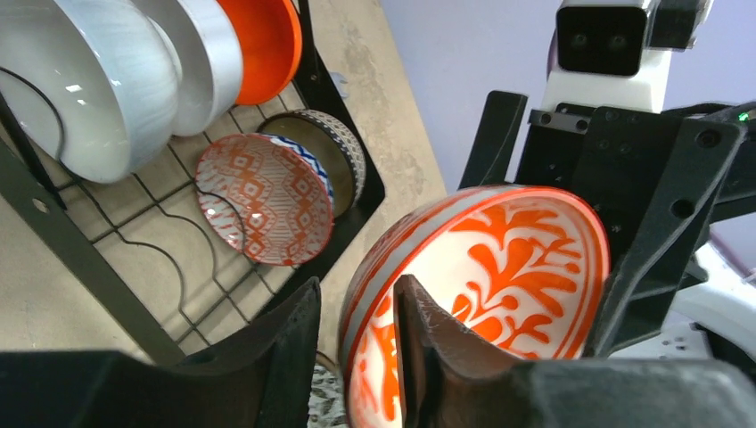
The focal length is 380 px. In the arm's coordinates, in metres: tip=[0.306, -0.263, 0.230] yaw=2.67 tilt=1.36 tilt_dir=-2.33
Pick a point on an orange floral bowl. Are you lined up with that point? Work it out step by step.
Orange floral bowl: at (502, 247)
Spot straight below the gripper: (126, 323)
Offset right in the image ≈ 0.033 m
Offset up in the image ≈ 0.014 m
Image right, in the arm's axes = (cos(yaw), sin(yaw)) = (cos(2.67), sin(2.67)) = (-0.891, 0.454)
Image up, in the arm's axes = (-sin(yaw), cos(yaw)) = (-0.454, -0.891)
Move = offset right × image right + offset up × image up = 0.033 × (-0.891, 0.454) + 0.014 × (-0.454, -0.891) = (-0.036, 0.003) m
New position = tip + move = (0.306, -0.263) + (-0.036, 0.003) = (0.270, -0.260) m
Length of the move = √((-0.036)² + 0.003²) = 0.036 m
Lined up (within 0.02 m)? 0.036 ≥ 0.02, so no
